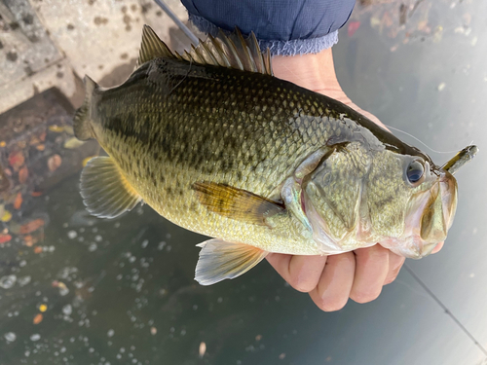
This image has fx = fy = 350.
Comparing point x=378, y=265 and point x=57, y=11, the smaller distance from the camera belongs to point x=378, y=265.
Straight-line distance, point x=236, y=263 to the shirt cuff at x=277, y=44: six inches.
Looking at the shirt cuff at x=277, y=44 and point x=31, y=52, the one further back is point x=31, y=52.
The depth of point x=236, y=263 is eight inches.
